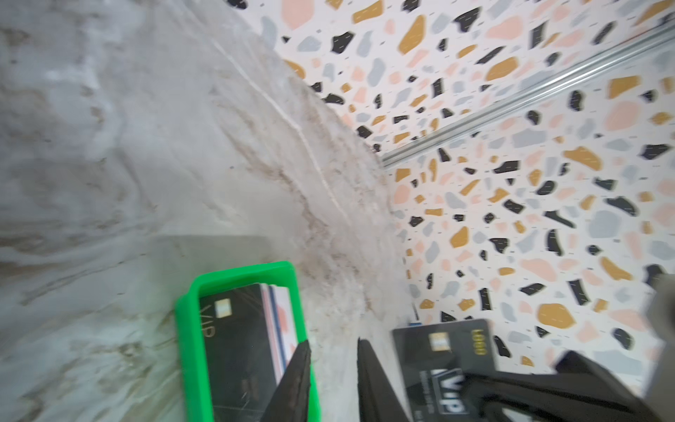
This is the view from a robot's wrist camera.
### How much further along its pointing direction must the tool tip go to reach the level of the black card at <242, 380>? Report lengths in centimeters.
3.7 centimeters

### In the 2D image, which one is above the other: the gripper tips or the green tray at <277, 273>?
The green tray at <277, 273>

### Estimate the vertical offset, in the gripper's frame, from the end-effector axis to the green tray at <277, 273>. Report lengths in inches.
Down: 1.8 inches

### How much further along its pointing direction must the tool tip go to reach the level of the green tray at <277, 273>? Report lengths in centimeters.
10.4 centimeters

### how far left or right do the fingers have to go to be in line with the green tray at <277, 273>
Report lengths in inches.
Left: 1.9 inches

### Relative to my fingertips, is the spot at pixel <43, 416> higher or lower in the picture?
Lower

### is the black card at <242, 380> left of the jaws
Yep

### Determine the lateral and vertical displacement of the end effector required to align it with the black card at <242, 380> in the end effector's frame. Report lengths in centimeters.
Left: 6.3 centimeters, down: 7.8 centimeters

